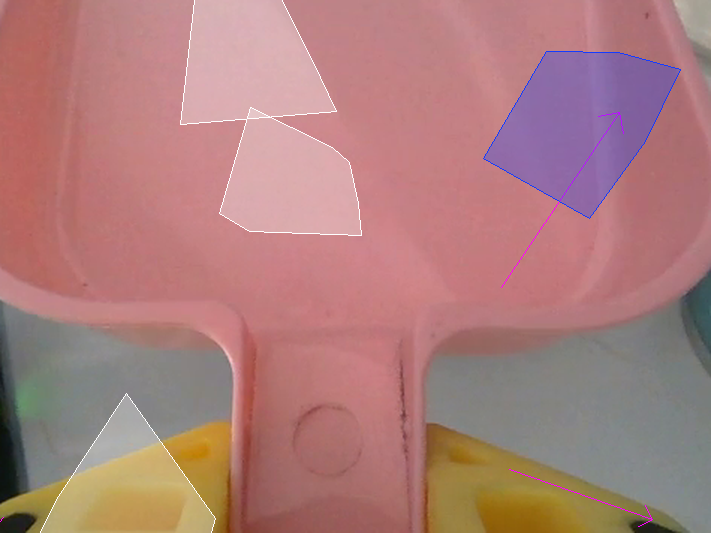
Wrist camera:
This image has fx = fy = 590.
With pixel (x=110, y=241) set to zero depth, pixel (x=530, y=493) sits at -44 mm.
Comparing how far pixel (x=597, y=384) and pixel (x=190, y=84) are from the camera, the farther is pixel (x=597, y=384).
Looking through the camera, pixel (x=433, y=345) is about 80 mm away.
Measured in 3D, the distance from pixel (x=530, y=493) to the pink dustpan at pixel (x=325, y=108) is 92 mm.
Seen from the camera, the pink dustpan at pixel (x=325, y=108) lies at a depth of 134 mm.
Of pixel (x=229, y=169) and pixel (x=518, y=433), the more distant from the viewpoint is pixel (x=518, y=433).
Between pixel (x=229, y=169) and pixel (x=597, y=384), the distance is 363 mm.
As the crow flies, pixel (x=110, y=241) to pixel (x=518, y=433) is 347 mm.
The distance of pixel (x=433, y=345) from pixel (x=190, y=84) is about 87 mm.
